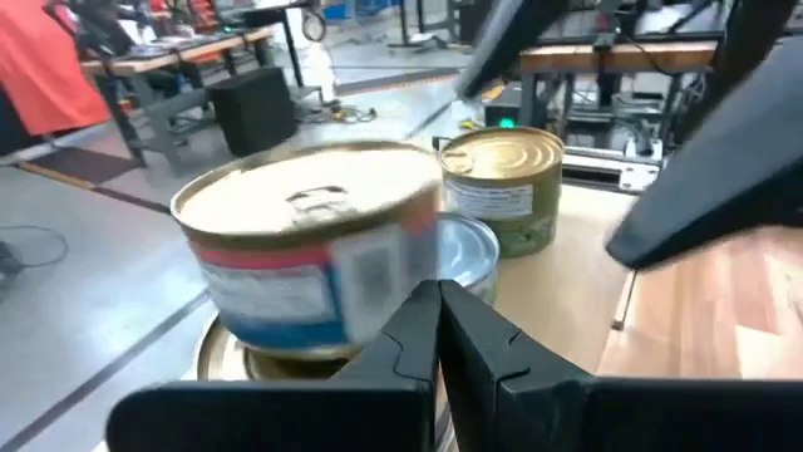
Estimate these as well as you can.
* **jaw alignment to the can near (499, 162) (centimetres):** right 5.4 and up 0.4
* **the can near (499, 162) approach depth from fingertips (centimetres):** 17.7
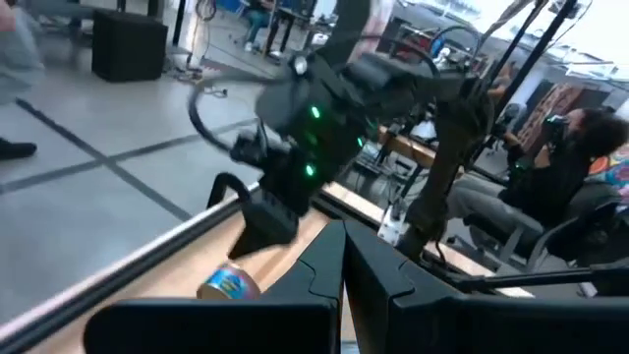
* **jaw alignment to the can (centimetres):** left 12.2 and down 21.1
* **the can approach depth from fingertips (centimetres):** 24.1
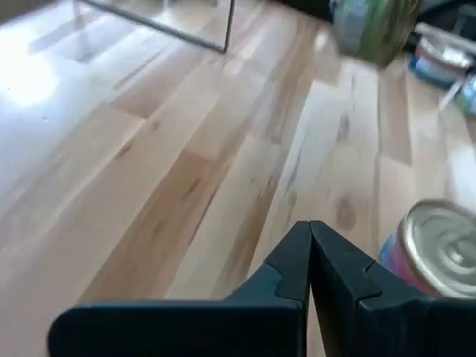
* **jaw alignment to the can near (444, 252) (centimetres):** right 10.6 and down 7.1
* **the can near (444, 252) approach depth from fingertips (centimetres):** 10.3
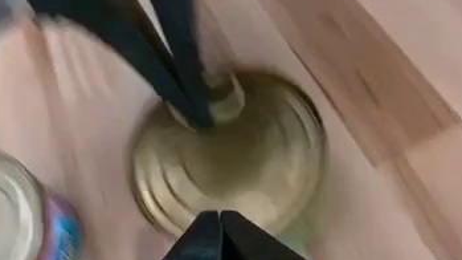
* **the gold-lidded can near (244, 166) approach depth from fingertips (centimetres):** 7.4
